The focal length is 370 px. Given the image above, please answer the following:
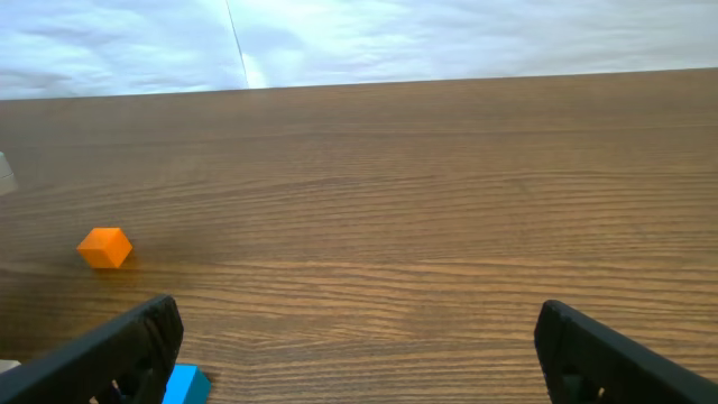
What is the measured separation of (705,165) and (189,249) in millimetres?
534

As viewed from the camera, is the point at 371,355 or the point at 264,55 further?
the point at 264,55

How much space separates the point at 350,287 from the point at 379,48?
0.420m

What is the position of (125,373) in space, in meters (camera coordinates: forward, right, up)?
(0.078, -0.050, -0.036)

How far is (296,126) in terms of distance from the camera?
0.516 metres

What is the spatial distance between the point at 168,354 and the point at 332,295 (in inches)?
8.05

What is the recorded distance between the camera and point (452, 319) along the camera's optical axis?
0.884 feet

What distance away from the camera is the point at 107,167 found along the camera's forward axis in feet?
1.538

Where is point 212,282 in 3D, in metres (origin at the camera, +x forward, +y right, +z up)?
(0.312, -0.123, -0.065)

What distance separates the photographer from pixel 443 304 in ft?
0.916

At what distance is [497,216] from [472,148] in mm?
121

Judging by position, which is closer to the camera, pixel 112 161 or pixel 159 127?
pixel 112 161

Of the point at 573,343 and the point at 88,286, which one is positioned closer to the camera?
the point at 573,343

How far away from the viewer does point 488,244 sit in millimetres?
323

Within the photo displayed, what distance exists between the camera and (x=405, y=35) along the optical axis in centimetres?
55.9

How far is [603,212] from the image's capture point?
34.2cm

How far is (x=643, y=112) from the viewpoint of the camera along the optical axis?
0.477 metres
